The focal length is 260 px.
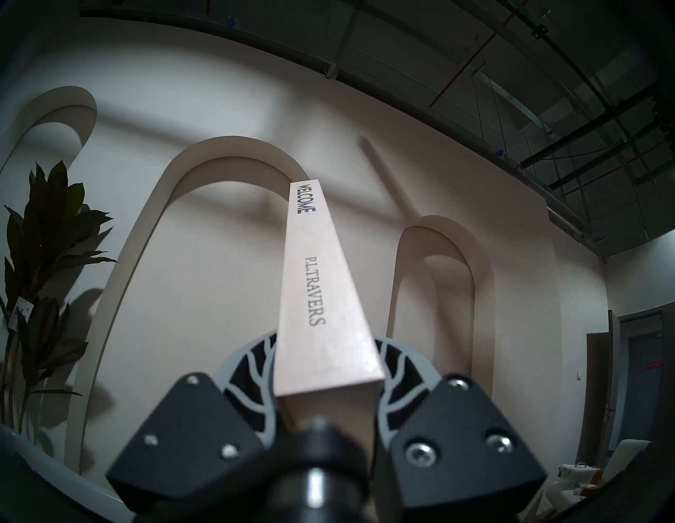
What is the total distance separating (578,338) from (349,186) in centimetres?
280.3

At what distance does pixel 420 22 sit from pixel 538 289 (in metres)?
3.31

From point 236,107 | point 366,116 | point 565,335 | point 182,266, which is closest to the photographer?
point 182,266

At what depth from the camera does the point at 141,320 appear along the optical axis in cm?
111.4

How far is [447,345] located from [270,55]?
2.31 meters

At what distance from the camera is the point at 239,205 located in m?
1.43

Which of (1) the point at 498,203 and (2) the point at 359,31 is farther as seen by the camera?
(2) the point at 359,31

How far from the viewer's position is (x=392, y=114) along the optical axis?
1.81 m

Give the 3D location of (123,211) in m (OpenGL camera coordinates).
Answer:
(-0.946, 0.218, -1.041)

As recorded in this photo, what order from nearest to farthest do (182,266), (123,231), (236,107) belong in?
(123,231) < (182,266) < (236,107)

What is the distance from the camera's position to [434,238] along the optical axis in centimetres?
183.5

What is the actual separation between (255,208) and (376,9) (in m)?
3.11

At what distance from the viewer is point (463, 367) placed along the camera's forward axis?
160.4 cm

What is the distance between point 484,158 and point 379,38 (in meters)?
2.23

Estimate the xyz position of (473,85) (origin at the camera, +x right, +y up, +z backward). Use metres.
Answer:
(1.934, 2.391, -3.104)

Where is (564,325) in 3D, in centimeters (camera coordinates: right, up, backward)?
(224.0, -63.9, -212.2)

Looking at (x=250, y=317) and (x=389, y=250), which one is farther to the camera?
(x=389, y=250)

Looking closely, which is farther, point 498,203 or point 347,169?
point 498,203

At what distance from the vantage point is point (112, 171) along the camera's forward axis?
3.506 feet

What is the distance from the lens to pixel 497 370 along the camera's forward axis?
1.45 m

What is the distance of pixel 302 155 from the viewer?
4.714ft

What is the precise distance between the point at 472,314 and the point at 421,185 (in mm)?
974

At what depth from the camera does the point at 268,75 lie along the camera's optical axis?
5.089 ft
